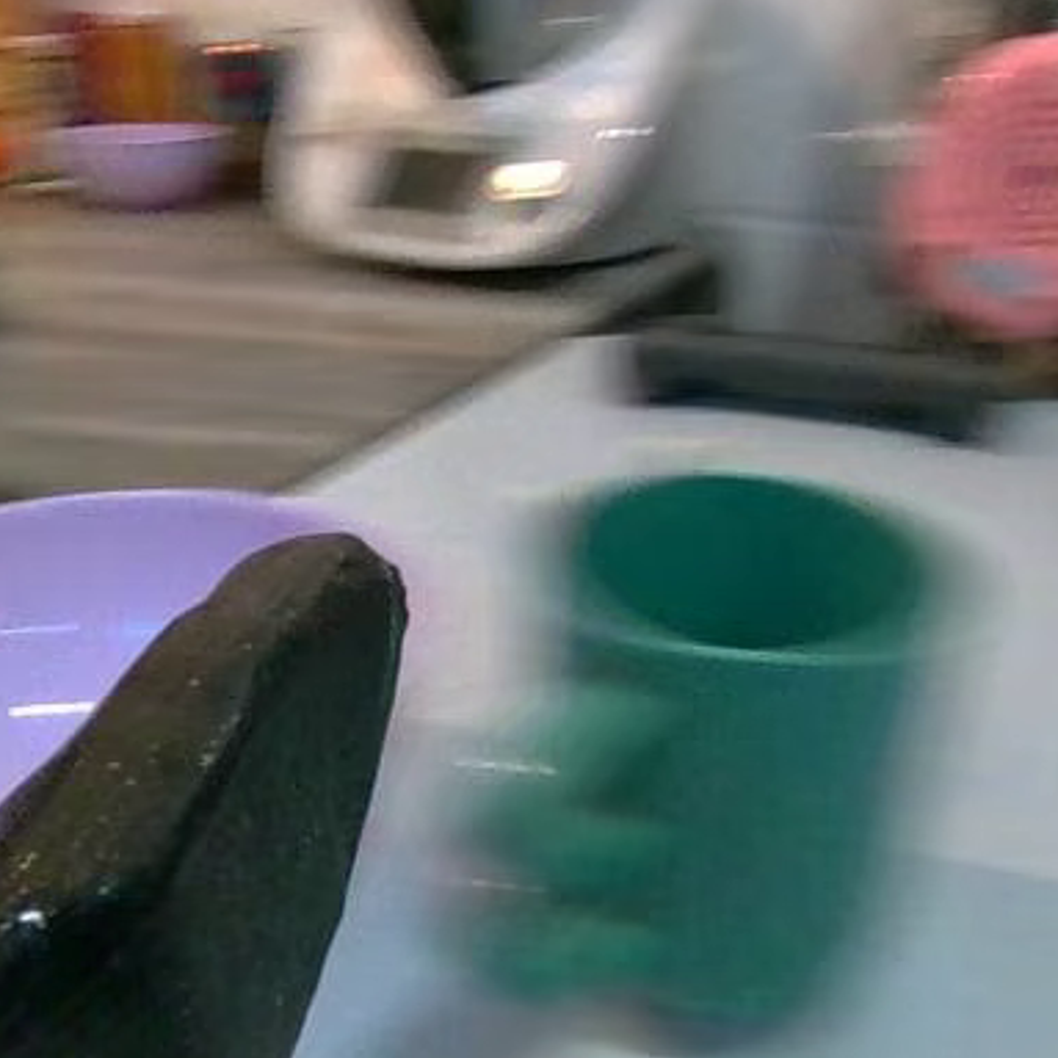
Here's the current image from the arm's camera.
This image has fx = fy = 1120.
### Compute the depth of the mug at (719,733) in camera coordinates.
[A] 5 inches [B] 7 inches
B

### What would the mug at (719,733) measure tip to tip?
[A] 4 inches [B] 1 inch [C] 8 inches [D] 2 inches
A

